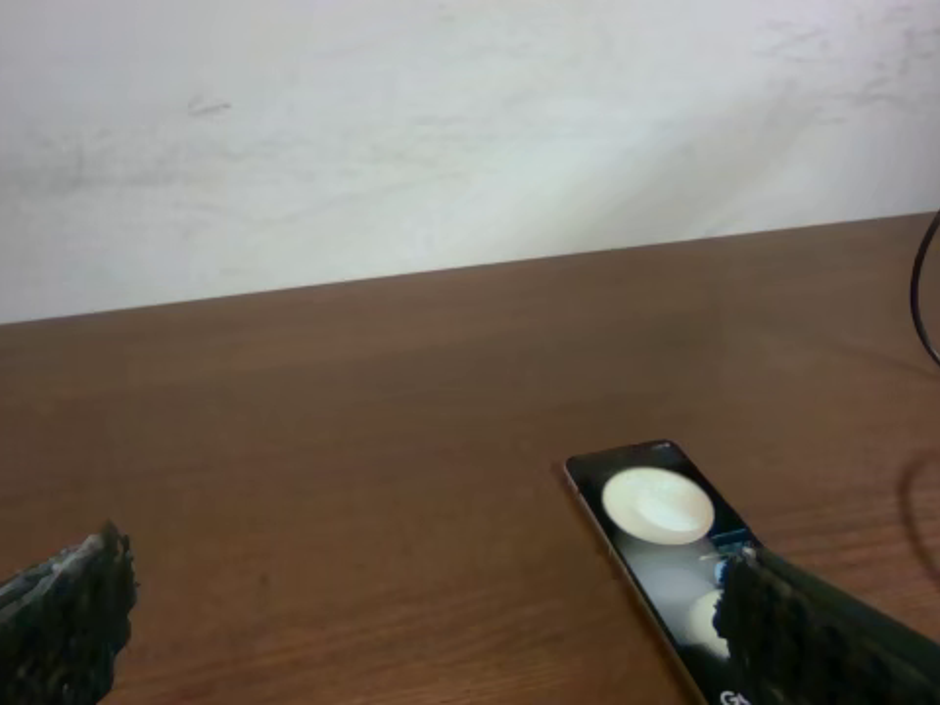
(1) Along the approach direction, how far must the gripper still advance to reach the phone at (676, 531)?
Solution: I'd say 17.6cm.
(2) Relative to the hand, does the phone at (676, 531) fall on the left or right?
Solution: Right.
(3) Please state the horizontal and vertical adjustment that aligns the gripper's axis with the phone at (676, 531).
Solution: You'd move 11.9cm to the right and 14.8cm down.
